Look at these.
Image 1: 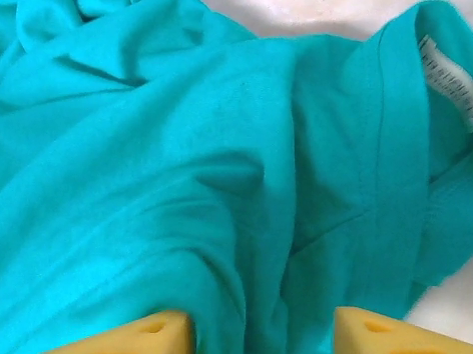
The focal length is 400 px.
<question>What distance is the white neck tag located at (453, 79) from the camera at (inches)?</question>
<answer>Roughly 5.7 inches</answer>
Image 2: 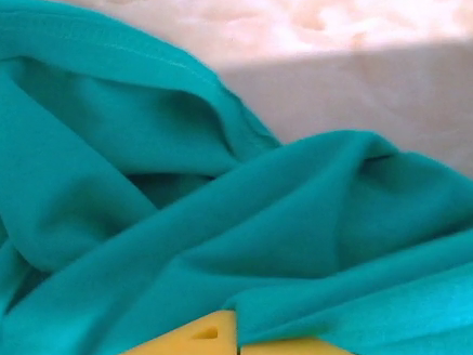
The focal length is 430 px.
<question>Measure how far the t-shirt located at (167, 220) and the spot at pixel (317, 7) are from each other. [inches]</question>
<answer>Roughly 4.3 inches</answer>
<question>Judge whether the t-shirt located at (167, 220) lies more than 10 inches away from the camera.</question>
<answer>Nope</answer>
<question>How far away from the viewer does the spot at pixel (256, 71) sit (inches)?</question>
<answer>Roughly 6.7 inches</answer>
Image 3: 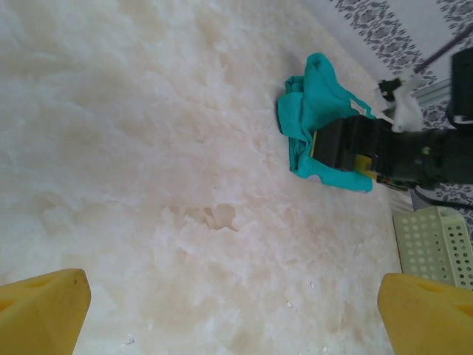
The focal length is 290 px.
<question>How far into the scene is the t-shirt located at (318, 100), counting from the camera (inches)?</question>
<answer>Roughly 14.9 inches</answer>
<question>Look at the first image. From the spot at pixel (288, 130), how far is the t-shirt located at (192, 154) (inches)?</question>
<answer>Roughly 1.4 inches</answer>
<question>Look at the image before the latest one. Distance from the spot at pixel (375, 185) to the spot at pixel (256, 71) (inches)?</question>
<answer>Roughly 2.5 inches</answer>
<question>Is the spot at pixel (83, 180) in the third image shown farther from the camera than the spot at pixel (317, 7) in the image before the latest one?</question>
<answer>Yep</answer>
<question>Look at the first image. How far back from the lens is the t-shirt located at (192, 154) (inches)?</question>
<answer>Roughly 5.6 inches</answer>
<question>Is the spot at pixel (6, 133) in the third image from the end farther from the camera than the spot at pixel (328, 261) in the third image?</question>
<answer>Nope</answer>
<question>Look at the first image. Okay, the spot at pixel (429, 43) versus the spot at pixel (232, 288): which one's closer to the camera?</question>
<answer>The spot at pixel (232, 288)</answer>
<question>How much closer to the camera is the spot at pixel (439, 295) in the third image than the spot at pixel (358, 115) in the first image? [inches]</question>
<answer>3.1 inches</answer>
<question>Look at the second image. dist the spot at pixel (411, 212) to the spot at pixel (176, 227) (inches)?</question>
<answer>Roughly 3.3 inches</answer>
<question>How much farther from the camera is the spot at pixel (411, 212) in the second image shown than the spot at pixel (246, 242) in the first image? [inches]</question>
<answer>1.0 inches</answer>
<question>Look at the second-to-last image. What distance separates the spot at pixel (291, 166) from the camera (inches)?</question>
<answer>Roughly 5.8 inches</answer>
